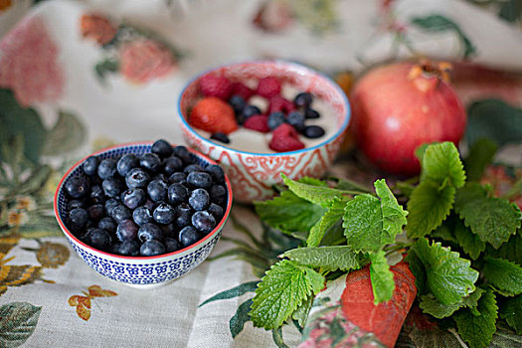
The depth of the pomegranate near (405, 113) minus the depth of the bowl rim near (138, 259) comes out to one hundred thirty-three millimetres.
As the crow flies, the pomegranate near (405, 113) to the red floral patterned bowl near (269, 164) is one hundred thirty millimetres.
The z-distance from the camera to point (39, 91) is six hundred ten millimetres.
